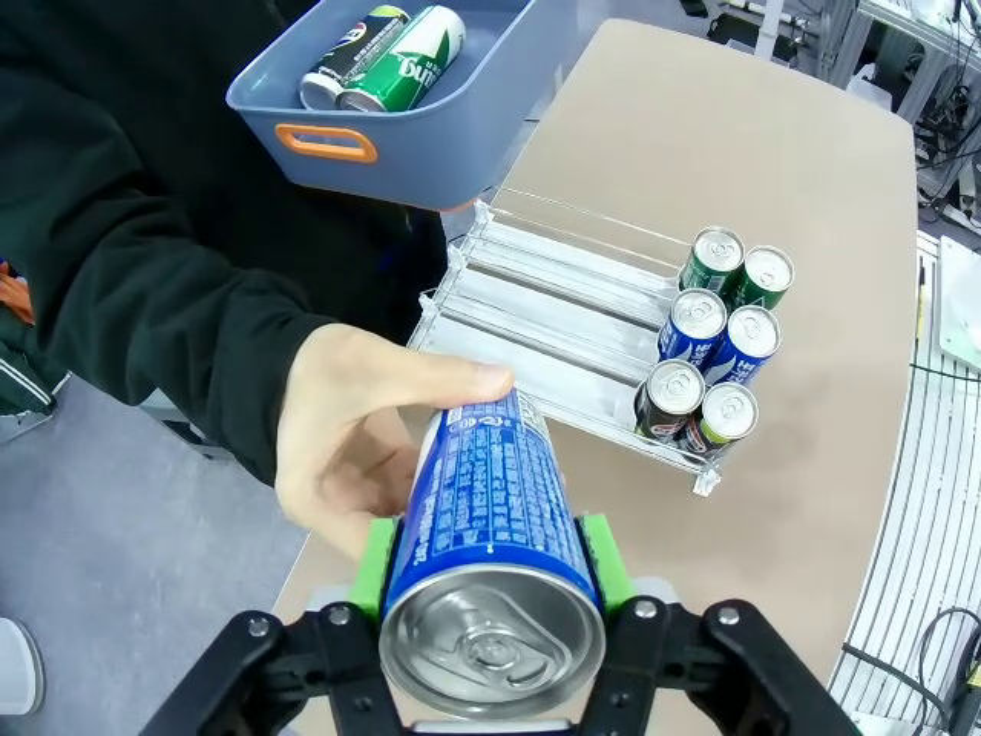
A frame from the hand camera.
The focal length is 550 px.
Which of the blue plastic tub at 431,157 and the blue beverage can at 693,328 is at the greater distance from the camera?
the blue beverage can
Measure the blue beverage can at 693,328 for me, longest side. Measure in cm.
Somewhere around 7.1 cm.
